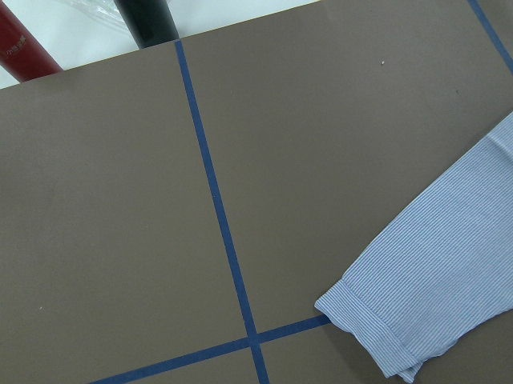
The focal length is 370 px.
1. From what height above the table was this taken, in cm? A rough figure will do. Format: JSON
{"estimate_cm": 42}
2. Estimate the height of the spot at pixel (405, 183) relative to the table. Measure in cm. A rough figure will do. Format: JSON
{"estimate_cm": 0}
